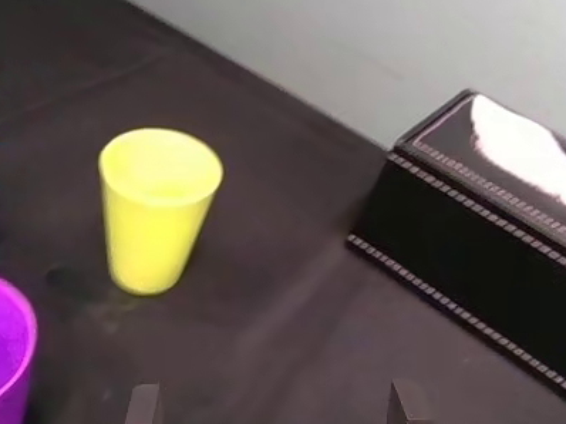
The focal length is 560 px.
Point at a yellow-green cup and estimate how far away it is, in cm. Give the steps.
Pixel: (159, 172)
Edge pixels: (161, 130), (161, 290)
Size in the image = 290 - 130 = 160 px
Real size ~ 9.5 cm
Distance from the camera = focal length * real size / size in the image = 560 * 9.5 / 160 = 33.2 cm
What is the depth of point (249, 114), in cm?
51.4
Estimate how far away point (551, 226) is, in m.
0.32
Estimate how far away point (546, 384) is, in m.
0.35
